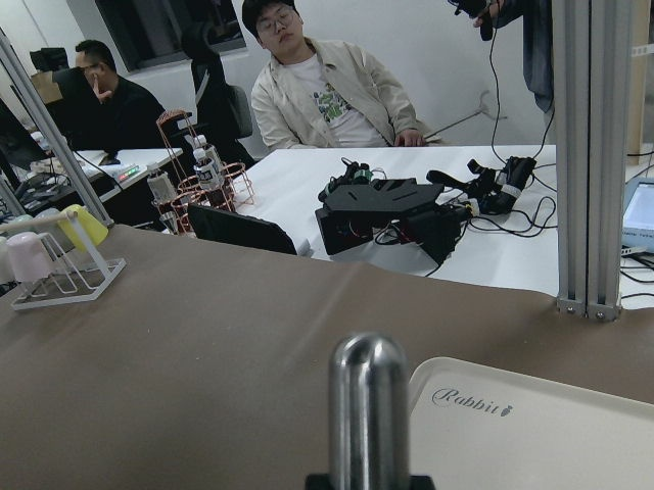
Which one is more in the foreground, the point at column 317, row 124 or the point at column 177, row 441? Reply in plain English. Measured from the camera, the closer of the point at column 317, row 124 and the point at column 177, row 441 is the point at column 177, row 441.
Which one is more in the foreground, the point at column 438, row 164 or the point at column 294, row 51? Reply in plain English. Measured from the camera, the closer of the point at column 438, row 164 and the point at column 294, row 51 is the point at column 438, row 164.
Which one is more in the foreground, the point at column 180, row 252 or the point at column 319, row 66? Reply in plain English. Measured from the camera, the closer of the point at column 180, row 252 and the point at column 319, row 66 is the point at column 180, row 252.
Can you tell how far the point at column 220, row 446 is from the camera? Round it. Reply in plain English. The point at column 220, row 446 appears at a camera distance of 0.6 metres.
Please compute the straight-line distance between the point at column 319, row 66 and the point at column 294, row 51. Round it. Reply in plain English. Going straight from the point at column 319, row 66 to the point at column 294, row 51 covers 0.1 metres.
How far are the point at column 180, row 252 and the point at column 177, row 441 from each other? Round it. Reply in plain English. Going straight from the point at column 180, row 252 to the point at column 177, row 441 covers 0.5 metres.
